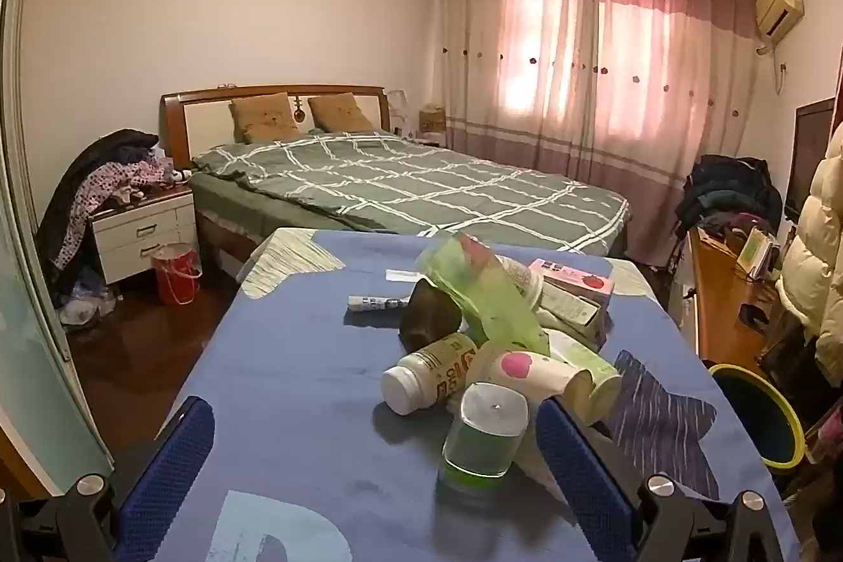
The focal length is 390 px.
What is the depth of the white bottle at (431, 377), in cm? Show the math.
Real size ≈ 4.8 cm
Opposite edges: (419, 350), (443, 401)
Size in pixels = √((443 − 419)² + (401 − 350)²) = 56 px
Depth = focal length × real size / size in pixels = 390 × 4.8 / 56 = 33.4 cm
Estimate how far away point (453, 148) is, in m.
3.554
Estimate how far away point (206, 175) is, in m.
2.018
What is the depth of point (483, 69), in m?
3.070
